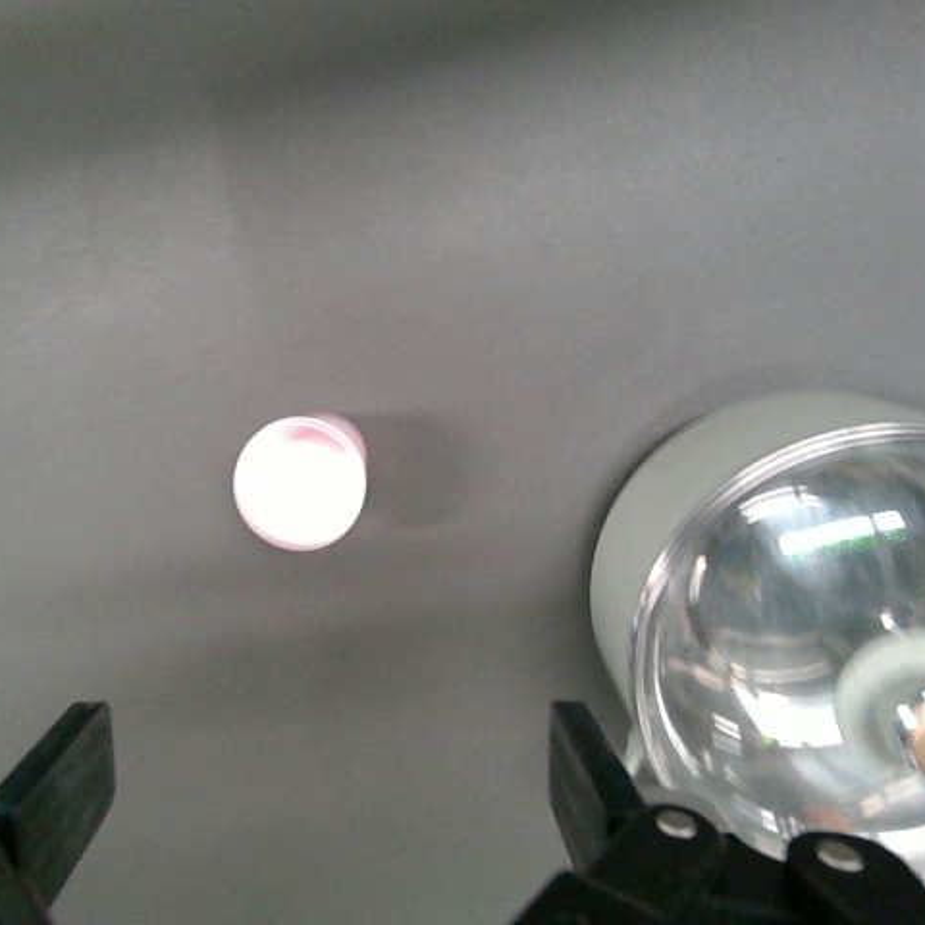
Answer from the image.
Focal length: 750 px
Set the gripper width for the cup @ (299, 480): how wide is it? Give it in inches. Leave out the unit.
3.2

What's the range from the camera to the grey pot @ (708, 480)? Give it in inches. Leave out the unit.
14.9

